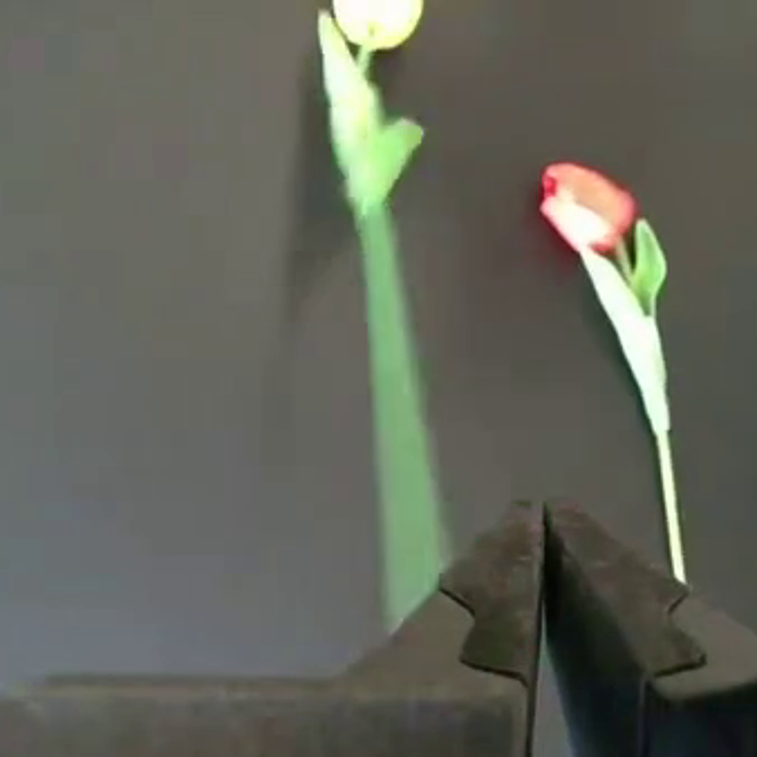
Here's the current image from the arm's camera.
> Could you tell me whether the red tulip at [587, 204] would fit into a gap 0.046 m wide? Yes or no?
yes
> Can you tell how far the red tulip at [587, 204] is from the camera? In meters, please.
0.330
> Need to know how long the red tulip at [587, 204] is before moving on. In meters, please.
0.046
